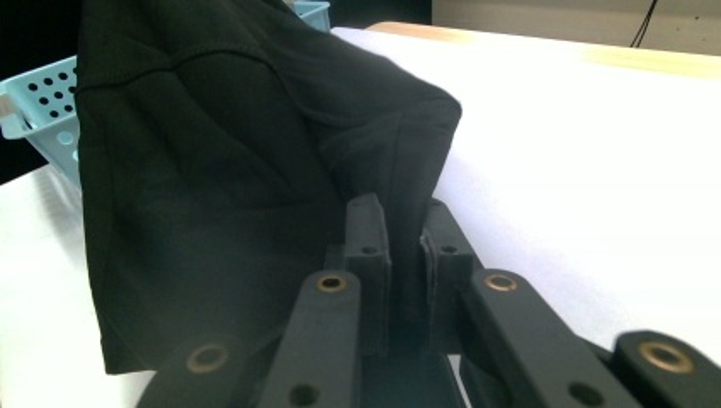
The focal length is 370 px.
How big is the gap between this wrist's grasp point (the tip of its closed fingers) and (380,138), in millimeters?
40

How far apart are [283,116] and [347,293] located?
116 millimetres

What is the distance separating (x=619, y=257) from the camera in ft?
0.641

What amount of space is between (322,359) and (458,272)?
37 mm

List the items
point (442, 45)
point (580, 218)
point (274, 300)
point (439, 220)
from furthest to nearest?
1. point (442, 45)
2. point (580, 218)
3. point (274, 300)
4. point (439, 220)

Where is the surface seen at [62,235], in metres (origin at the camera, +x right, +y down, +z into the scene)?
(-0.246, 0.026, 0.302)

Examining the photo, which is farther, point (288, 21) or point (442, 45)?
point (442, 45)

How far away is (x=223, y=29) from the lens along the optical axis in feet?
0.574

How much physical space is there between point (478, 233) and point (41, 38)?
1.222 m

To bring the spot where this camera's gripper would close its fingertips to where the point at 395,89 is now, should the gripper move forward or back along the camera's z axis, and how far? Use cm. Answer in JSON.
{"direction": "forward", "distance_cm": 4.4}

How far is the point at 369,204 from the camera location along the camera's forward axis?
0.110 metres

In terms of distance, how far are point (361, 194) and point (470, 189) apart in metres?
0.147

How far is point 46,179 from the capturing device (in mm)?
382

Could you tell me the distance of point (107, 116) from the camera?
180 millimetres

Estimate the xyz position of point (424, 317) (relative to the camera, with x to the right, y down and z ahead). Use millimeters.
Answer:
(16, 28, 90)

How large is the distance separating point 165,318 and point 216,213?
4.8 centimetres

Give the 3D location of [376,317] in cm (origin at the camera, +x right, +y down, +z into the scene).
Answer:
(0.4, 2.5, 8.1)

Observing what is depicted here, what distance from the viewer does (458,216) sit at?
0.238 meters

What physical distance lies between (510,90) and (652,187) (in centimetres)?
15.7

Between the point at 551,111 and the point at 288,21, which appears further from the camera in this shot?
the point at 551,111

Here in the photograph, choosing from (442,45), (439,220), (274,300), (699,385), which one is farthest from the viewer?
(442,45)

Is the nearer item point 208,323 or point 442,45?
point 208,323

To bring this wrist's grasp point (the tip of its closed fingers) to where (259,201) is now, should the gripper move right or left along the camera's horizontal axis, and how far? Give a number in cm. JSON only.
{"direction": "left", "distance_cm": 5.3}

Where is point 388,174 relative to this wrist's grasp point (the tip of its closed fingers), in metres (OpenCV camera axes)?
(0.001, -0.017, 0.014)

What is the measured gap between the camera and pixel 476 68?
1.285ft

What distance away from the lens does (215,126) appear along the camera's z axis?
0.170 metres

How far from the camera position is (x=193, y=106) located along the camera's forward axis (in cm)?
17.5
